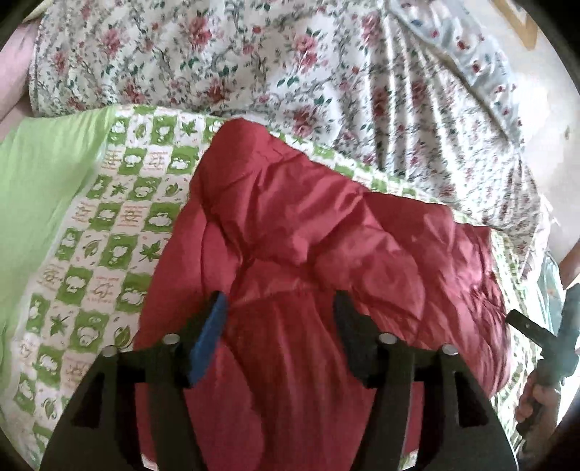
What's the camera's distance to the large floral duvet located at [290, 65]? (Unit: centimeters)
Close to 22 cm.
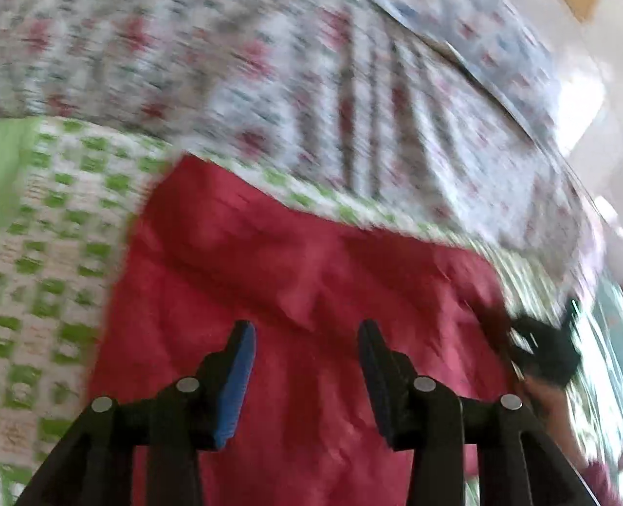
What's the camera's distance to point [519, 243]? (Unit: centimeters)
Close to 66 cm.
